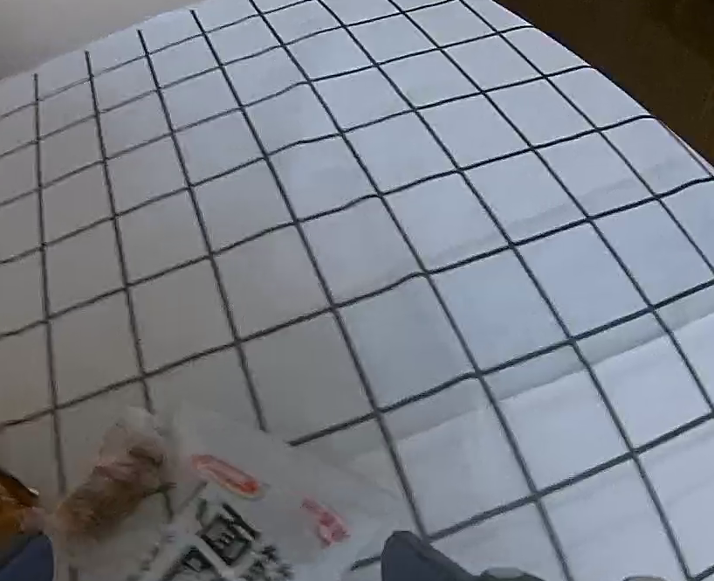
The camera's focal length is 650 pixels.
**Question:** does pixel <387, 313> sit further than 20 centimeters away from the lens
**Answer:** yes

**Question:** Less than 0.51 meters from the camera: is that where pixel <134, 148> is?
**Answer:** yes

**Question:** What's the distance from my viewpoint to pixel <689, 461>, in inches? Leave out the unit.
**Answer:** 7.6

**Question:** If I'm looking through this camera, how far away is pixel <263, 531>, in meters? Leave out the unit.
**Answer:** 0.161

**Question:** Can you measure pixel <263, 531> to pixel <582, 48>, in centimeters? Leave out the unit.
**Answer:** 172.6

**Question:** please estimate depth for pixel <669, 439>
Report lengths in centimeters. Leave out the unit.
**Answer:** 19.8

